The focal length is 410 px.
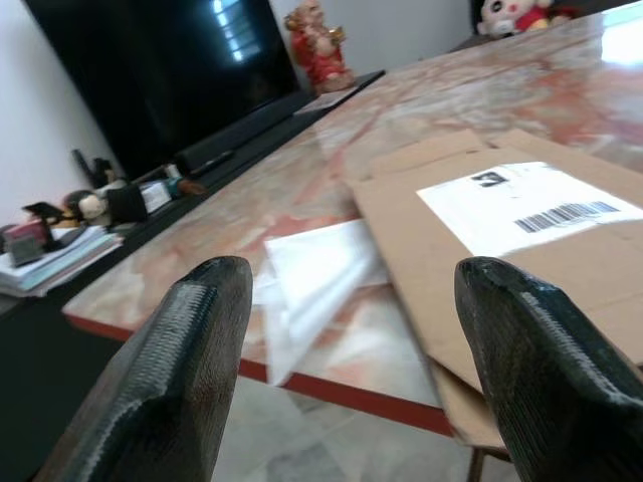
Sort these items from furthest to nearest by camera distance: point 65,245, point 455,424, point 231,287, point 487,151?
point 65,245 > point 487,151 > point 455,424 > point 231,287

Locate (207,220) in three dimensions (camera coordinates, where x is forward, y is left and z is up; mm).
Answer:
(469, 132, 22)

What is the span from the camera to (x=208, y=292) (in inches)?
2.87

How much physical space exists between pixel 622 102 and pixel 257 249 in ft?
1.127

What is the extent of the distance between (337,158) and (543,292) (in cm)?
44.1

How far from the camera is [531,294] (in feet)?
0.240

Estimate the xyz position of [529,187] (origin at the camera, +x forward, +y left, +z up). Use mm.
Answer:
(255, -130, 33)

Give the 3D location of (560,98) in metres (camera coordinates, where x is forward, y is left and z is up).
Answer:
(0.418, -0.244, 0.144)

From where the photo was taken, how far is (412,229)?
252mm

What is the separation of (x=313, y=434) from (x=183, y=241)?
774mm

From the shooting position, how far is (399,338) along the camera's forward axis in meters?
0.198

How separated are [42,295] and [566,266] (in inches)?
39.12

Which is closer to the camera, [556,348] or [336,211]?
[556,348]

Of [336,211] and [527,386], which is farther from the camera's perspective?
[336,211]

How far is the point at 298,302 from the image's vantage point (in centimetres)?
24.7

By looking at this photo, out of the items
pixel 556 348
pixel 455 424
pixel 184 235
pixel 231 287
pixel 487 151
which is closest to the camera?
pixel 556 348

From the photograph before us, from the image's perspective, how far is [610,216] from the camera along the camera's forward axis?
0.683ft

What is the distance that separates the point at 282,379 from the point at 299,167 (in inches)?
14.02

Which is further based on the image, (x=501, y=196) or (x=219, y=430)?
(x=501, y=196)

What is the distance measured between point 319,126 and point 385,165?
1.083 feet

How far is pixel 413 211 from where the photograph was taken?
273 mm

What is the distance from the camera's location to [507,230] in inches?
8.71

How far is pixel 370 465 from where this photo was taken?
90.6 centimetres
